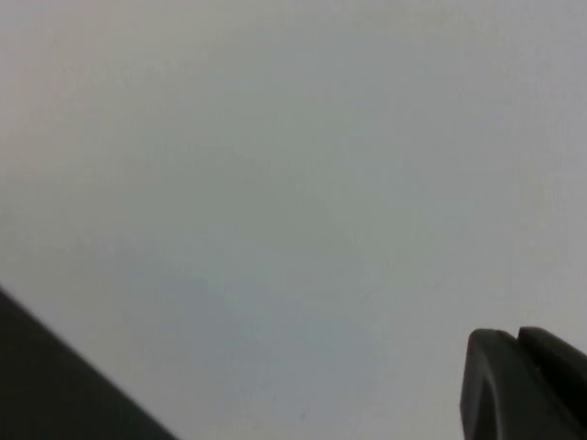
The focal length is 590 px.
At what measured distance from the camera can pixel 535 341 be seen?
107mm

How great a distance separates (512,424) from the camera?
79mm

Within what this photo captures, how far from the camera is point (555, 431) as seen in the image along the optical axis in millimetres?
77

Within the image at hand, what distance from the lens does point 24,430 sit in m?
0.46

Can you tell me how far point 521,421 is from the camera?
7.9 centimetres
